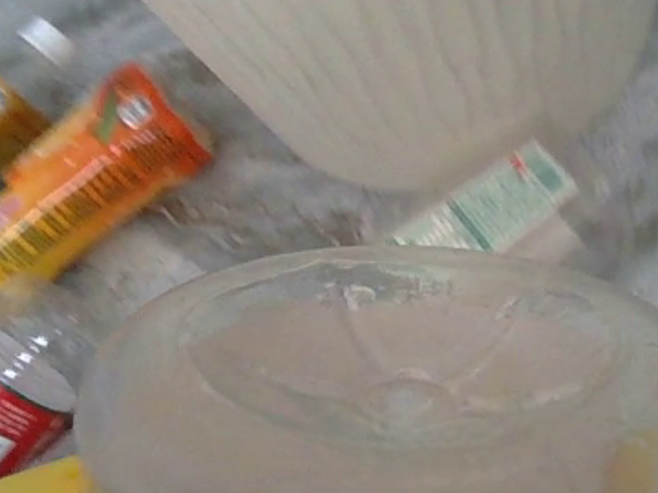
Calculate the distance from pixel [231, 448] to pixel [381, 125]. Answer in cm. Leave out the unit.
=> 22.4
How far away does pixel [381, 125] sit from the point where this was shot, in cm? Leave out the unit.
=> 27.9
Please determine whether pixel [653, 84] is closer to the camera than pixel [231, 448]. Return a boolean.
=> False
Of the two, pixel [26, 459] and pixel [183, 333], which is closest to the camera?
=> pixel [183, 333]
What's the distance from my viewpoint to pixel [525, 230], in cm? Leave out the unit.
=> 25.4
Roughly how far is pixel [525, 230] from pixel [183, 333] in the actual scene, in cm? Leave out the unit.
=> 18.9
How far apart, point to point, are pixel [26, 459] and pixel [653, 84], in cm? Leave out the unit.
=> 33.0
